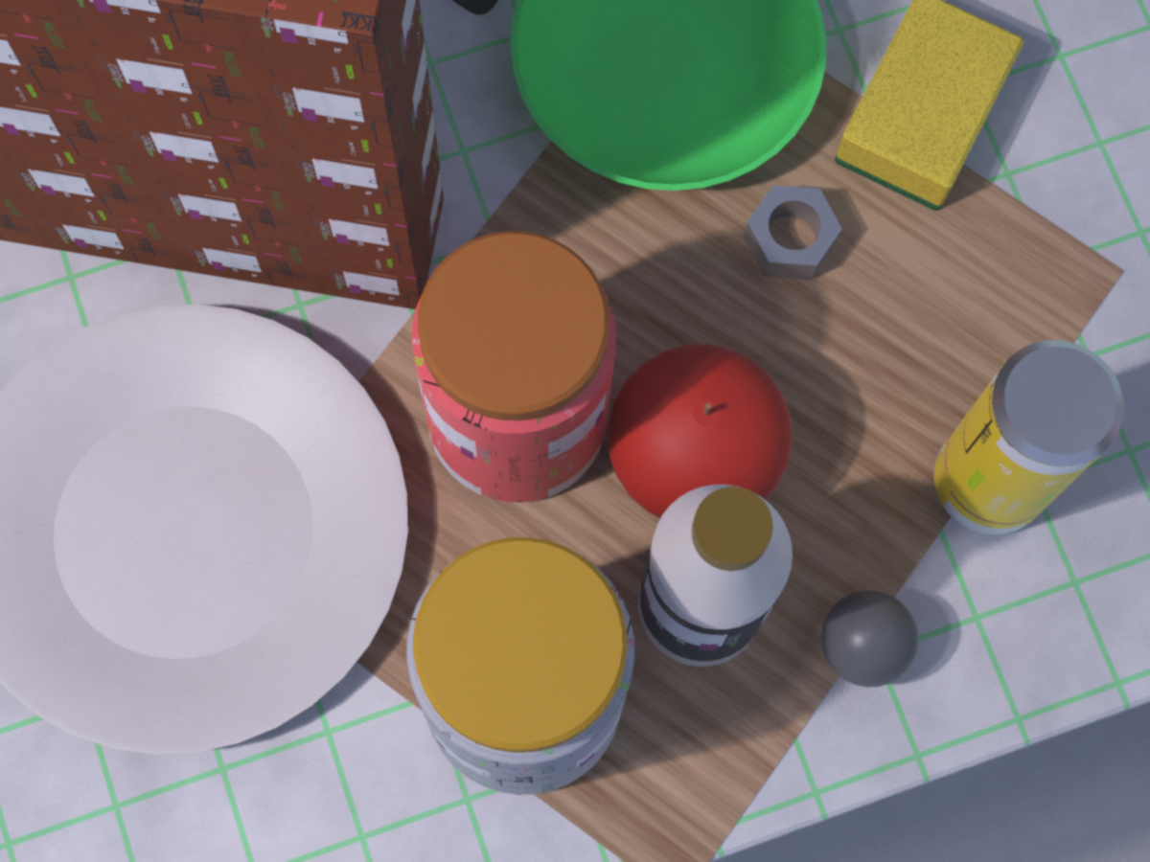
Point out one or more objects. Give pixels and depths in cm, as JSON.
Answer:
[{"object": "jar", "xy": [515, 364], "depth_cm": 80.2}]

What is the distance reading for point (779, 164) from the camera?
3.225 feet

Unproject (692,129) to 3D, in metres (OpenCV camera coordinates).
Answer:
(0.057, -0.145, 0.983)

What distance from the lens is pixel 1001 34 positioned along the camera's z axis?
0.967 m

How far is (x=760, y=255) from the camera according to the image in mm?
957

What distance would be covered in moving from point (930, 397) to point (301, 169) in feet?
1.057

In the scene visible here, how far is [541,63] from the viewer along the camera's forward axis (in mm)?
977

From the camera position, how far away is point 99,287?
962 mm

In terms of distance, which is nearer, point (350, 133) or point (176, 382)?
point (350, 133)

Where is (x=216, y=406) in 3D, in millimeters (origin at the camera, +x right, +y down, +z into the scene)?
(-166, -11, 942)

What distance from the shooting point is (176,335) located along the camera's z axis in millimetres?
938

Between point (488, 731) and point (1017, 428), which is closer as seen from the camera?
point (488, 731)

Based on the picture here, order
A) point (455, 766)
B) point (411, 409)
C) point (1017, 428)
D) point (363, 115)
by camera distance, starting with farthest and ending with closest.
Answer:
point (411, 409) → point (455, 766) → point (1017, 428) → point (363, 115)

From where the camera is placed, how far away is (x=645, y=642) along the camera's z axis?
0.920 metres

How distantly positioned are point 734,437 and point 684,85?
0.208 meters

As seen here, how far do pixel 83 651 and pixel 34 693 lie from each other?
0.029m

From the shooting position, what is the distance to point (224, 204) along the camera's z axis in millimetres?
865

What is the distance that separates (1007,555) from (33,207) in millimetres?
469
